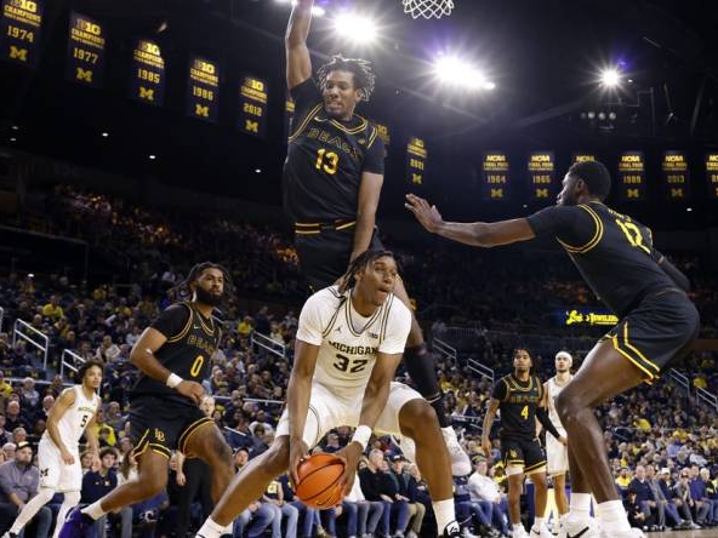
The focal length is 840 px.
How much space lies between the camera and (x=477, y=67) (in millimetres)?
26300

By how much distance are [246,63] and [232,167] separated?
5.03 m

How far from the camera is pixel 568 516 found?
5.02 m

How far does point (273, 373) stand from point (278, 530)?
7.49 metres

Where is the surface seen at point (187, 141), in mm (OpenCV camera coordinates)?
(-5413, -4038, 26499)

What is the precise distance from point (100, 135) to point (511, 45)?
13.1 m

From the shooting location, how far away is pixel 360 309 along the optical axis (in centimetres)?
440

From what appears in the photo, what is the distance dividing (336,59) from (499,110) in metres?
24.9

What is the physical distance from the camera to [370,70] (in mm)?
5343

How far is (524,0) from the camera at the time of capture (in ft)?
78.9

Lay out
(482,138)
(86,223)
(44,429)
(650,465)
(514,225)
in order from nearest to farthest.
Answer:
(514,225) < (44,429) < (650,465) < (86,223) < (482,138)

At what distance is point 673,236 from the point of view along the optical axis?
124 ft

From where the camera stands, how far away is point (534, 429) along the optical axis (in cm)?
975

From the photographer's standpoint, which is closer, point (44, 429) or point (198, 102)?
point (44, 429)

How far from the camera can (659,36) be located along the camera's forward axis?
837 inches

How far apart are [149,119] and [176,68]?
6.13 ft

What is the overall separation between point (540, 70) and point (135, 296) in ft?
48.2

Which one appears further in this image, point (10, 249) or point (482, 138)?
point (482, 138)

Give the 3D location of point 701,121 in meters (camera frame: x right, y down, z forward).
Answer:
(10.04, -4.32, 24.27)

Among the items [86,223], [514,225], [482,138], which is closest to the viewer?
[514,225]

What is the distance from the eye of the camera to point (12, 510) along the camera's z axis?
9.00 m

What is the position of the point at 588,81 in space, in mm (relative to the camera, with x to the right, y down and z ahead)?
(7245, -5907, 26192)
